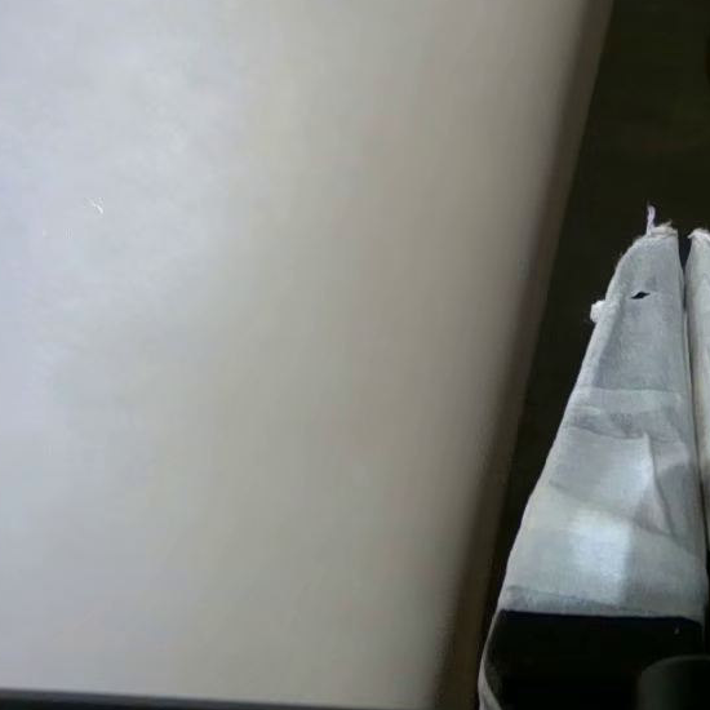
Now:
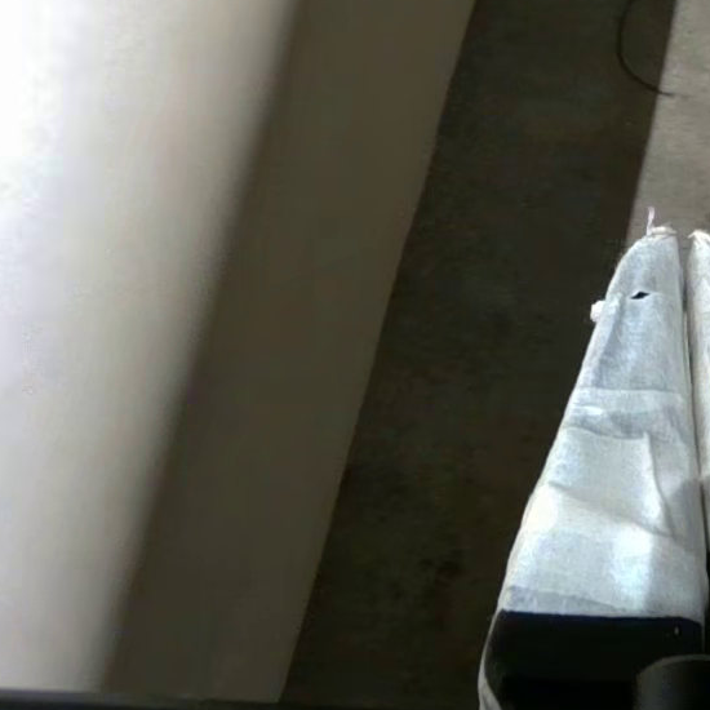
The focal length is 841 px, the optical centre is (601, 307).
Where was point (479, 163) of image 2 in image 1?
[574, 187]
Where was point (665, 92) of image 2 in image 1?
out of view
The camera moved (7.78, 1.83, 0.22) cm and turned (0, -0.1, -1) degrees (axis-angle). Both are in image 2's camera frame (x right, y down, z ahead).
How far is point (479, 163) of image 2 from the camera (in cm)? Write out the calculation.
Same point in image 1: (574, 187)
Lens distortion: small
Without the rotation = (574, 187) rotated by (0, 0.1, 1) degrees = (578, 187)
Disparity in x = 578 - 479 = 99 px
Pixels from centre = 578 - 601 = -23 px
Depth = (focal length * move right - pixels from centre * move ahead) / disparity = (841 * 7.78 - (-23) * 0.22) / 99 = (6542.98 - (-5.06)) / 99 = 6548.04 / 99 = 66.1 cm
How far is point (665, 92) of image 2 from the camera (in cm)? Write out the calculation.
Same point in image 1: out of view, so can't triangulate
Estimated depth ~ 67.8 cm
